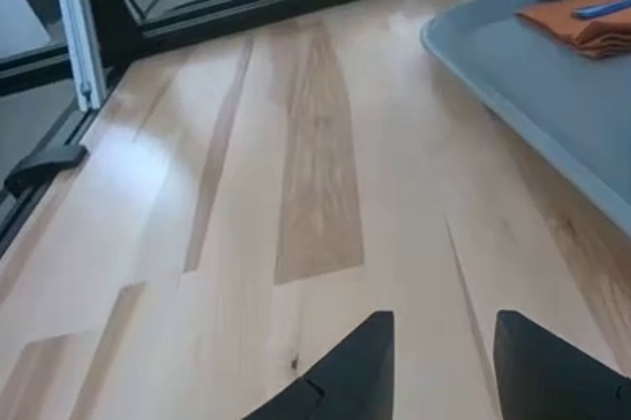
How much should the hand move in the plane perpendicular to the gripper's axis to point right at the fork at [610, 7]? Answer in a sentence. -> Move the gripper 5.8 inches right and 3.2 inches up.
If the end effector travels 27 inches straight along where it's pointed, does it stop short of the fork at [610, 7]? Answer yes or no. -> no
